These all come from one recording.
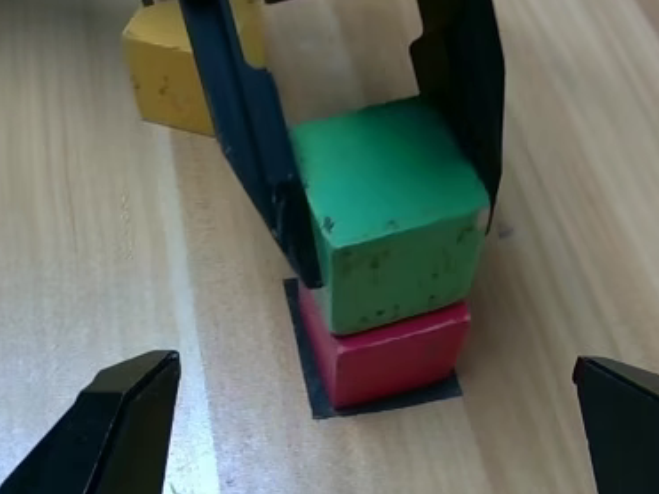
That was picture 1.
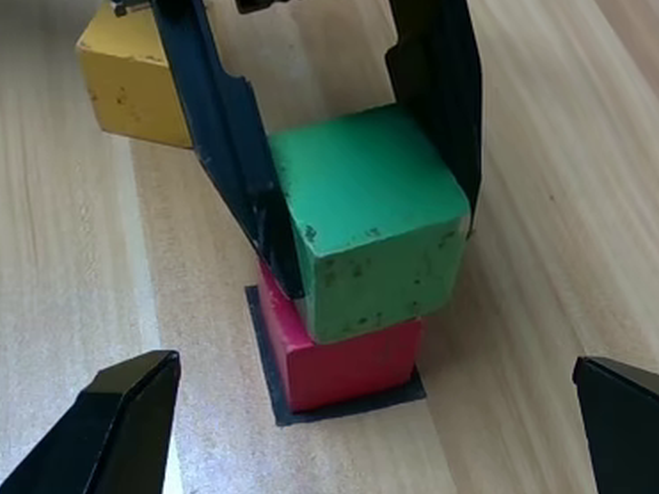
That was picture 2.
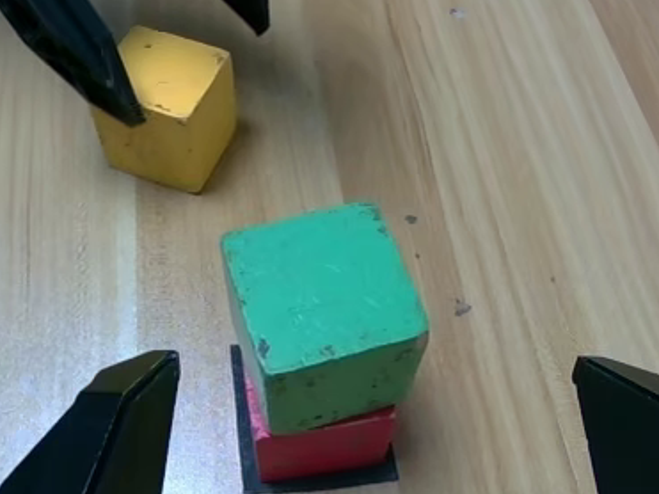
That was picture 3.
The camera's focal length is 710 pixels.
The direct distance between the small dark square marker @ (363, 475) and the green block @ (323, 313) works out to 7.9 cm.
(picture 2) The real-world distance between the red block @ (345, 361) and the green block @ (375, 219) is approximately 5.4 cm.
